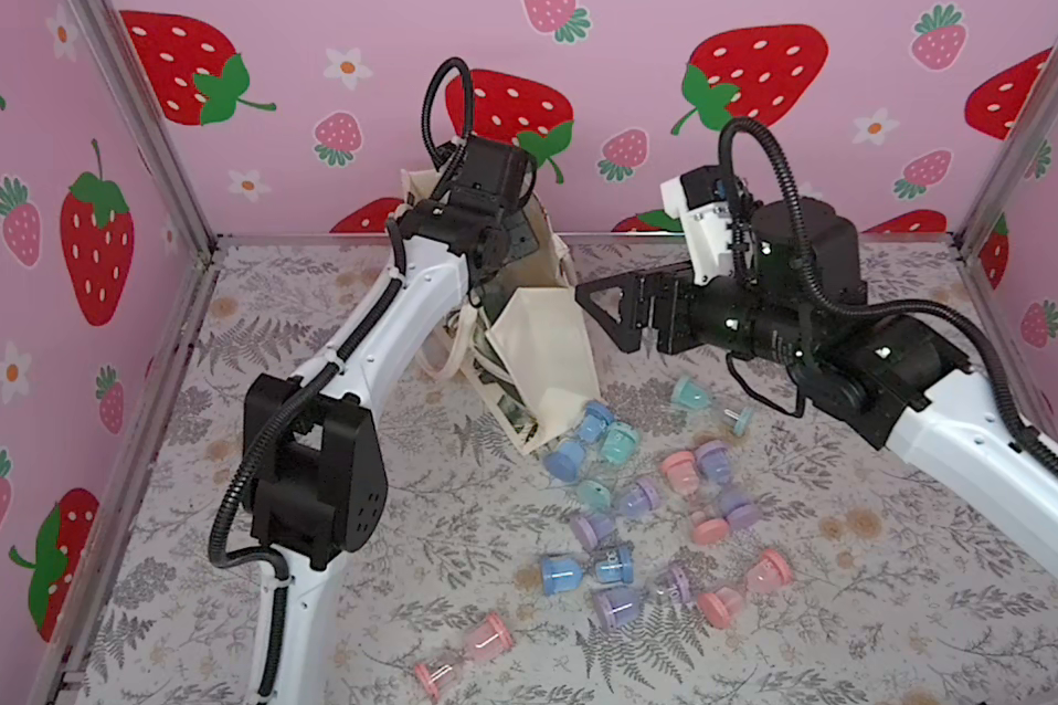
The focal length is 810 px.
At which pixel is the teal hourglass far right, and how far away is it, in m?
(740, 424), 0.996 m
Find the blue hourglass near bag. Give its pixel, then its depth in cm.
(595, 419), 101.0 cm
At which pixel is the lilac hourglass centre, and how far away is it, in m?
(616, 607), 0.847 m
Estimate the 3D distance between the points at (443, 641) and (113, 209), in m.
0.682
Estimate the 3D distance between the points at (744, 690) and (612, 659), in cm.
13.8
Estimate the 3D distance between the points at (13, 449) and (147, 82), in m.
0.495
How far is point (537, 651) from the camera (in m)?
0.854
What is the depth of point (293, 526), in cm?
59.5
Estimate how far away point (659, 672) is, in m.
0.841
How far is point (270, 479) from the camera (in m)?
0.583
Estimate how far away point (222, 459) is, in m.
0.998
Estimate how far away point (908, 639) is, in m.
0.862
